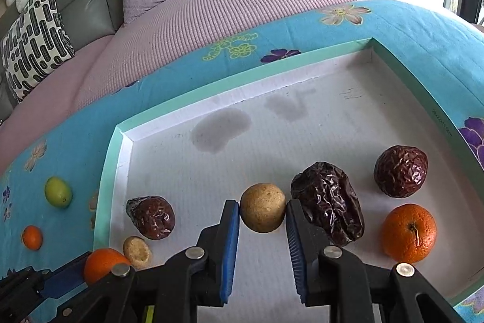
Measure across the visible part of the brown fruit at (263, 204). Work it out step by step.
Real span ~ 2.6 cm
Opposite edges: (263, 183), (263, 233)
Span in pixels = 233 - 183 = 50 px
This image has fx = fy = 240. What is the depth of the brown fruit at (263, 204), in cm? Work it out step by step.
Depth = focal length * real span / span in pixels = 240 * 2.6 / 50 = 12.5 cm
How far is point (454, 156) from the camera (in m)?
0.140
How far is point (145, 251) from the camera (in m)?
0.160
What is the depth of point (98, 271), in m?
0.119
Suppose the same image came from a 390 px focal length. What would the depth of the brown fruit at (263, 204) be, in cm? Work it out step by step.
Depth = focal length * real span / span in pixels = 390 * 2.6 / 50 = 20.3 cm
